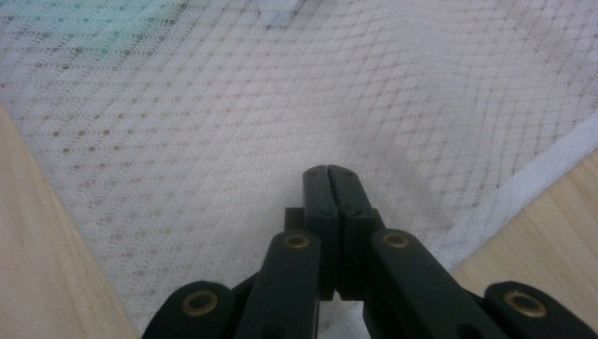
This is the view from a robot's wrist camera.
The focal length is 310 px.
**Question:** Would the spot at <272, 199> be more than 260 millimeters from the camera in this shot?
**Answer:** No

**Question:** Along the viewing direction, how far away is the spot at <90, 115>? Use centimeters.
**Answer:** Depth: 12.4 centimeters.

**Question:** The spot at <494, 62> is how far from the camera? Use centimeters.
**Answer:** 14.4 centimeters or so.

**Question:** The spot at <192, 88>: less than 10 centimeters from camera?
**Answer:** No

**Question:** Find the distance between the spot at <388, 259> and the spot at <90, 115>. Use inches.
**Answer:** Roughly 5.0 inches in a straight line.

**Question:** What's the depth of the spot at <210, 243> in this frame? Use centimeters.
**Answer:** Roughly 11.3 centimeters.

